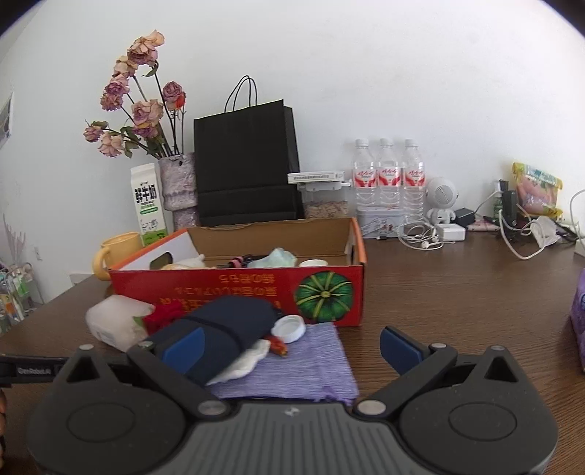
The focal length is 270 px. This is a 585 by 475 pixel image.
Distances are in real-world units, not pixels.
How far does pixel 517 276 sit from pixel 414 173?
0.357 meters

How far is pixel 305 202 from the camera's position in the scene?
603 millimetres

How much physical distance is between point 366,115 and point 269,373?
2.133ft

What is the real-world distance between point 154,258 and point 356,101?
0.594 meters

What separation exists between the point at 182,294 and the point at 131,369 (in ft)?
0.772

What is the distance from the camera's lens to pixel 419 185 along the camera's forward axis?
0.590 meters

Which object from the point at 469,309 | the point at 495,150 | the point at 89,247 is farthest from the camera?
the point at 89,247

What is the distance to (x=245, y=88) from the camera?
626 mm

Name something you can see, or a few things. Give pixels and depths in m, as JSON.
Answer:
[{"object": "purple cloth", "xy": [310, 360], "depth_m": 0.216}]

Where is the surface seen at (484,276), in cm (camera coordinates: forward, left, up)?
(34.6, -29.7, -2.0)

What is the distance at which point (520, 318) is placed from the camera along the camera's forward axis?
23.4cm

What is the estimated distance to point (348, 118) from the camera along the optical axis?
24.25 inches

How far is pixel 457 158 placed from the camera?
58.6 cm

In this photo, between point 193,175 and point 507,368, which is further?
point 193,175

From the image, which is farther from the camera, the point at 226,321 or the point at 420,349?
the point at 226,321

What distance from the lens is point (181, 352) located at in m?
0.099

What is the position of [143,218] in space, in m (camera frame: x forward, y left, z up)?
(0.637, 0.395, 0.120)

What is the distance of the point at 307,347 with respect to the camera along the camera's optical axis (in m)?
0.233
